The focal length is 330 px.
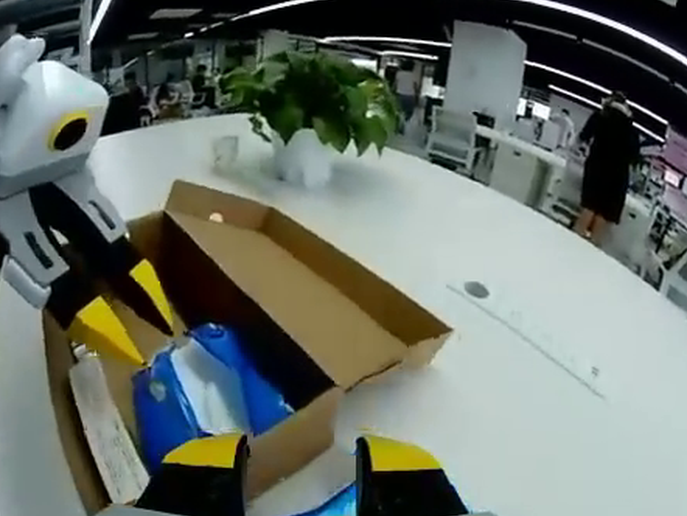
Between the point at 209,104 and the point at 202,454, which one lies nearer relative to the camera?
the point at 202,454

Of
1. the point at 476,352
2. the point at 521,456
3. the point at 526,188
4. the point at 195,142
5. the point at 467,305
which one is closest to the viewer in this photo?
the point at 521,456

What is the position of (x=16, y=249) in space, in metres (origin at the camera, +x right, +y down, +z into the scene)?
(-0.162, -0.009, 0.104)

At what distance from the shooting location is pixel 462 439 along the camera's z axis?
9.54 inches

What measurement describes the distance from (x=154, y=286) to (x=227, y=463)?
14.7cm

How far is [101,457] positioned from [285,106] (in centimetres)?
58.4

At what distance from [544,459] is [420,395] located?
0.146 metres

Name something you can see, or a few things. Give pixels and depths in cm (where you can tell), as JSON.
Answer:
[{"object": "potted plant", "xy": [316, 109], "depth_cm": 58.5}, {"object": "shoe box", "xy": [300, 296]}, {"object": "wipes pack", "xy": [199, 397], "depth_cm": 18.8}, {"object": "round table", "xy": [533, 397], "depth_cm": 28.8}]

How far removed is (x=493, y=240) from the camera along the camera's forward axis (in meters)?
0.608

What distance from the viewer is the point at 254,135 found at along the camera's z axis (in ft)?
3.745

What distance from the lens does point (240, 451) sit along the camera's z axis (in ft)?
0.266

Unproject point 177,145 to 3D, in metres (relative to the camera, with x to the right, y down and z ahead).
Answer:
(-0.552, -0.400, 0.981)

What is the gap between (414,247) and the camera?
52.3 cm

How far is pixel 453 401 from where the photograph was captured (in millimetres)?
277

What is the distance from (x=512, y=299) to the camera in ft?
1.440

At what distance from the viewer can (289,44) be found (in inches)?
221.49

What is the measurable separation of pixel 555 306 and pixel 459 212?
32.6 centimetres

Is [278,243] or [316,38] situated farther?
[316,38]
